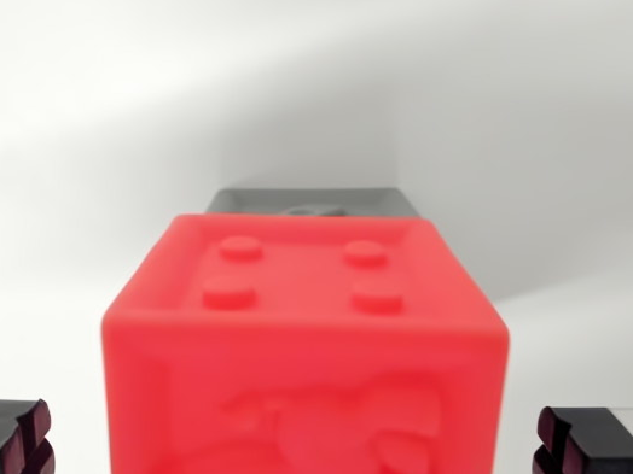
How much further from the camera does the spot at pixel (458,70) appear to be than the spot at pixel (143,439), in mm?
approximately 92 mm
Which of the spot at pixel (131,106) and the spot at pixel (326,468) is the camera farther from?
the spot at pixel (131,106)
How far is the spot at pixel (143,335) from where the picture was taken, in mm?
approximately 81 mm
Is the spot at pixel (202,135) less than 400 mm out from the lens?
yes
